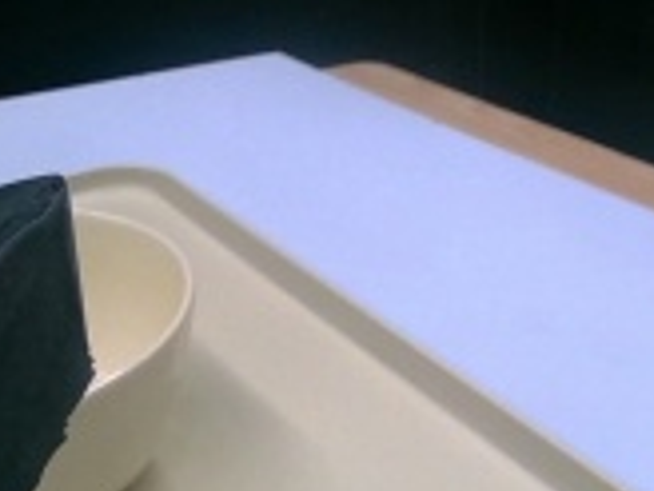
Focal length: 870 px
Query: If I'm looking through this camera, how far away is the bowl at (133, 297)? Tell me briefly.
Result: Maybe 12.0 inches.
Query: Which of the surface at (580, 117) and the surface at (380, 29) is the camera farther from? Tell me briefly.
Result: The surface at (580, 117) is more distant.
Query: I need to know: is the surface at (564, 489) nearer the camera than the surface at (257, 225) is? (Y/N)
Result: Y
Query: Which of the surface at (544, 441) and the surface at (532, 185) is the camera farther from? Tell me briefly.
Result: Farther: the surface at (532, 185)
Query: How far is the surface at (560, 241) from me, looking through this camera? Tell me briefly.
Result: 17.0 inches.
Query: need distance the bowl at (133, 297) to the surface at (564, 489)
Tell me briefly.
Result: They're about 6.1 inches apart.
